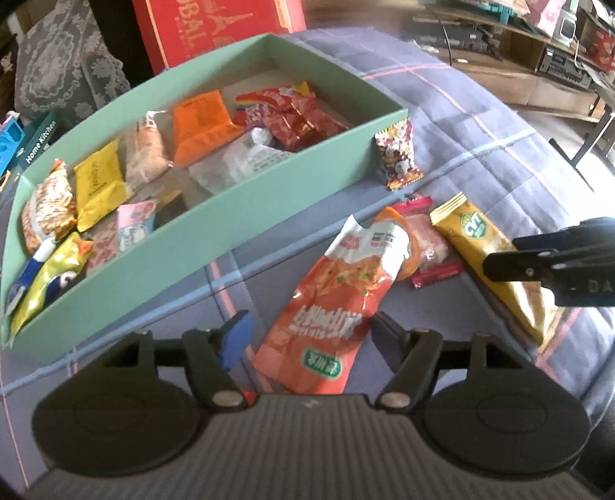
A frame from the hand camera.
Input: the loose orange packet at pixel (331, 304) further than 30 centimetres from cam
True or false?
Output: false
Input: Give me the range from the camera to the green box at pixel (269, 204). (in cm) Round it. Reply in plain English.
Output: Looking through the camera, the green box at pixel (269, 204) is about 19 centimetres away.
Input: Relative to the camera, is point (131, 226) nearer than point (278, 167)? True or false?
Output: false
